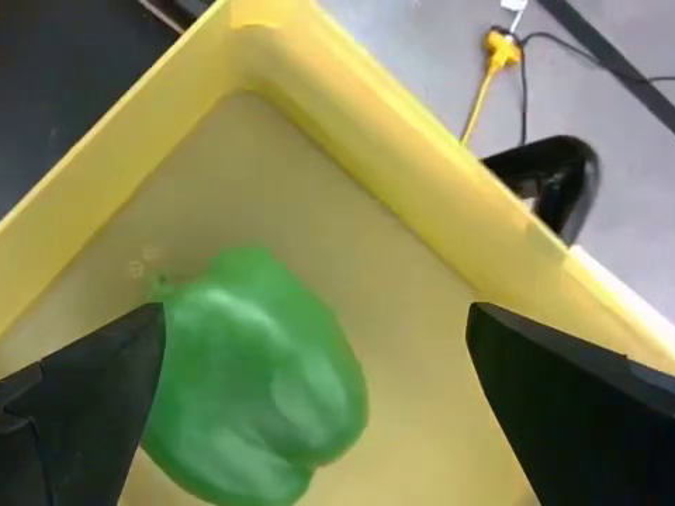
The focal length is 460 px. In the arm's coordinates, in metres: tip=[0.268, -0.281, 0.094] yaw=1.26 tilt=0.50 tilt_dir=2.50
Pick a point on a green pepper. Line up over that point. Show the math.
Green pepper: at (260, 406)
Spot straight below the gripper: (304, 322)
Offset right in the image ≈ -0.013 m
Offset up in the image ≈ -0.024 m
Image right, in the arm's axes = (cos(yaw), sin(yaw)) = (cos(1.26), sin(1.26)) = (0.306, 0.952)
Image up, in the arm's axes = (-sin(yaw), cos(yaw)) = (-0.952, 0.306)
Move = offset right · image right + offset up · image up = -0.013 · (0.306, 0.952) + (-0.024) · (-0.952, 0.306) = (0.019, -0.020) m
New position = tip + move = (0.268, -0.281) + (0.019, -0.020) = (0.287, -0.301) m
Distance to move = √(0.019² + (-0.020)²) = 0.028 m
Already lined up (within 0.02 m)? 0.028 ≥ 0.02, so no
